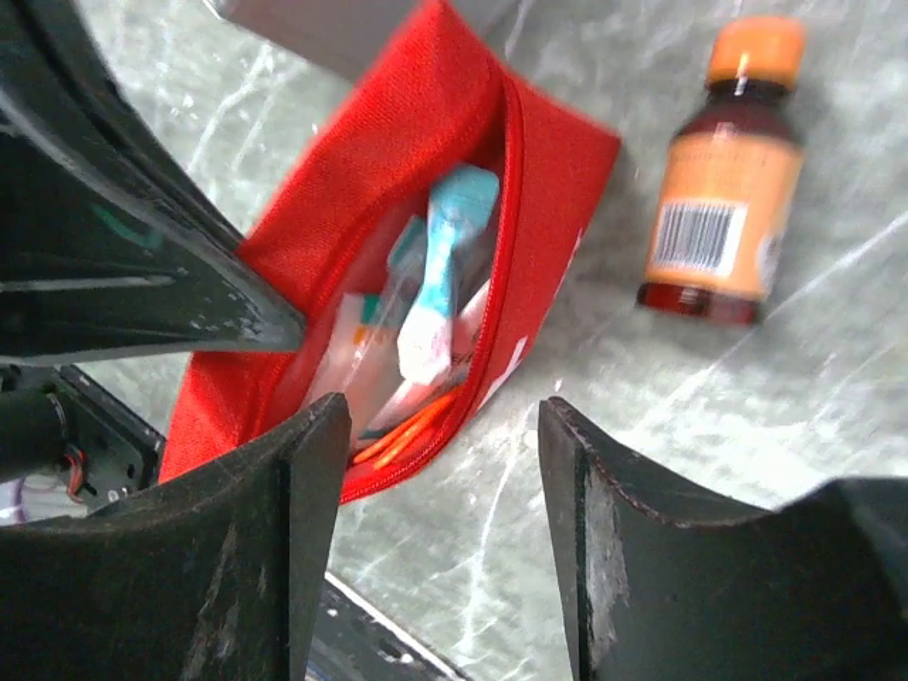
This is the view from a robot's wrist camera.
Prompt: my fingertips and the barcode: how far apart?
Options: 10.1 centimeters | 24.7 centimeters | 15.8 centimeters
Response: 10.1 centimeters

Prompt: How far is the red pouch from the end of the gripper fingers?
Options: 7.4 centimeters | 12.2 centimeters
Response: 7.4 centimeters

